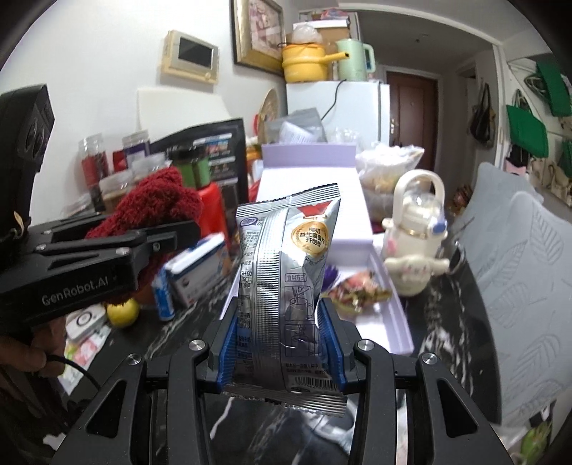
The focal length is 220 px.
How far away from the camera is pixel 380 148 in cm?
46.2

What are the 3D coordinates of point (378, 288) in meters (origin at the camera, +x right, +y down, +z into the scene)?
(0.134, 0.061, 0.280)

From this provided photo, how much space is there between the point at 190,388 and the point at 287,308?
1.99 inches

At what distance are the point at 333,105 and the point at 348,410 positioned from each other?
43.16 inches

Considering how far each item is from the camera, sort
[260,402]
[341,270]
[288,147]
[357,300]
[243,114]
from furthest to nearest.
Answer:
[243,114], [288,147], [341,270], [357,300], [260,402]

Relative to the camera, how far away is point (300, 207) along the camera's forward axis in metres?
0.12

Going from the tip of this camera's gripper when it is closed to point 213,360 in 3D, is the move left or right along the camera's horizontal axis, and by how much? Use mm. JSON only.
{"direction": "left", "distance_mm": 26}

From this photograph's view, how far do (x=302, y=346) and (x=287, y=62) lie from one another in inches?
45.70

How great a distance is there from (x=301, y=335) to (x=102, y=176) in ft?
1.50

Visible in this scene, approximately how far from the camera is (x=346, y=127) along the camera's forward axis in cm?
91.3

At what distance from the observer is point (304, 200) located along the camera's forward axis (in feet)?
0.41

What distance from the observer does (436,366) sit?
0.186 feet

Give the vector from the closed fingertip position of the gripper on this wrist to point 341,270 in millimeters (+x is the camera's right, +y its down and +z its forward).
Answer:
(108, 11, 260)

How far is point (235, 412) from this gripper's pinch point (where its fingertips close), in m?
0.17

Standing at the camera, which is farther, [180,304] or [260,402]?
[180,304]

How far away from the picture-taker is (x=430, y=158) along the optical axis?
2.91 m

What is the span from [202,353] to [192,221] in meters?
0.09

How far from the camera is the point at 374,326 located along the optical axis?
0.916 ft

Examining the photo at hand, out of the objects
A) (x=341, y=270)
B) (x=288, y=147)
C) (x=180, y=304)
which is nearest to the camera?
(x=180, y=304)

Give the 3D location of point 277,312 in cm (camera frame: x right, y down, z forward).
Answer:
(-0.2, 2.9, 9.0)

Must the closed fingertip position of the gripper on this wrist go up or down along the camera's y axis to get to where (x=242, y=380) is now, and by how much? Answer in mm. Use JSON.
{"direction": "down", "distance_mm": 34}

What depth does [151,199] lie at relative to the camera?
0.11m

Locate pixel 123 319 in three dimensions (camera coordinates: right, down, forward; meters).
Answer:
(-0.254, 0.121, 0.271)

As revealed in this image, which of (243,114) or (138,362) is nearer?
(138,362)

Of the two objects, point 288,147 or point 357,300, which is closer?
point 357,300

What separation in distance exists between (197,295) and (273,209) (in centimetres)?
28.0

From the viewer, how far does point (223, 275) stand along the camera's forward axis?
1.292 feet
